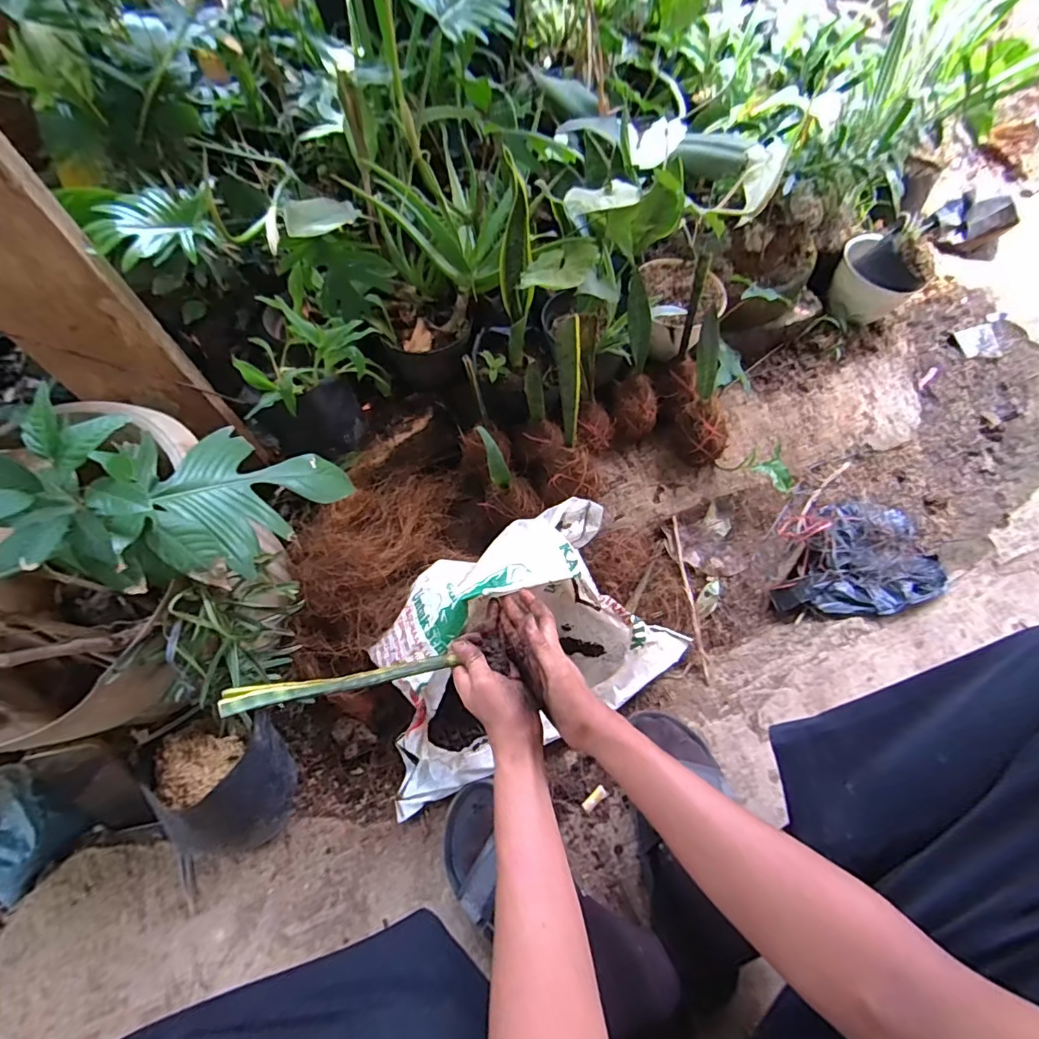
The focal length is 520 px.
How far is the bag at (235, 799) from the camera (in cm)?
58.3
